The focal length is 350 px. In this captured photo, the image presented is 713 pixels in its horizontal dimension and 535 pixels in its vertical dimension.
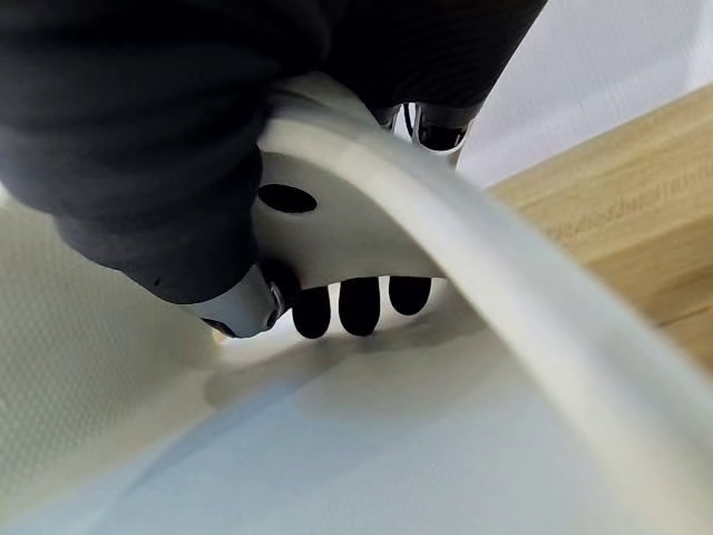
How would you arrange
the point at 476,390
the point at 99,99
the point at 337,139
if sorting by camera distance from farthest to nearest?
the point at 476,390, the point at 337,139, the point at 99,99

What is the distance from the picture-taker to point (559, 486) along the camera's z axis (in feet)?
0.211

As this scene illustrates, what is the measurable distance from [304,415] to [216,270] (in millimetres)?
60

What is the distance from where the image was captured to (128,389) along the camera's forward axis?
0.401ft

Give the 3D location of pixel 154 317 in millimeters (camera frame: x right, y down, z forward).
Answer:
(-67, 12, 127)

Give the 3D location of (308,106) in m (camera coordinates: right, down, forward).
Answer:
(-0.006, -0.034, 0.068)

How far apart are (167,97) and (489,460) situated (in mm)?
88

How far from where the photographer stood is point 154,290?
79mm

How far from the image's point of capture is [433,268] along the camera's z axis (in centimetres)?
11.7

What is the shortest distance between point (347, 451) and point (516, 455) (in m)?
0.042

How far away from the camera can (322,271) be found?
0.121 m

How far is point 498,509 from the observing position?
68 mm

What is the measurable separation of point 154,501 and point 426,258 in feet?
0.358

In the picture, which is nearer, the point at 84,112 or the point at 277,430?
the point at 84,112

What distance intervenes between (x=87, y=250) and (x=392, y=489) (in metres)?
0.083

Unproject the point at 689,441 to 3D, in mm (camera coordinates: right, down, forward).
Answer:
(43, 19, 43)

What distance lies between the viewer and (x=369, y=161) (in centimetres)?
6.4

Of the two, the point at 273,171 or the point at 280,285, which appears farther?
the point at 280,285

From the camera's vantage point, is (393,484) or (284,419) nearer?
(393,484)

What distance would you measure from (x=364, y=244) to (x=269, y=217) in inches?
1.15

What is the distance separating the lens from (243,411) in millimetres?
124

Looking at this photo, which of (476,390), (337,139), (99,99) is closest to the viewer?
(99,99)

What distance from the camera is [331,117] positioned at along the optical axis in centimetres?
6.7
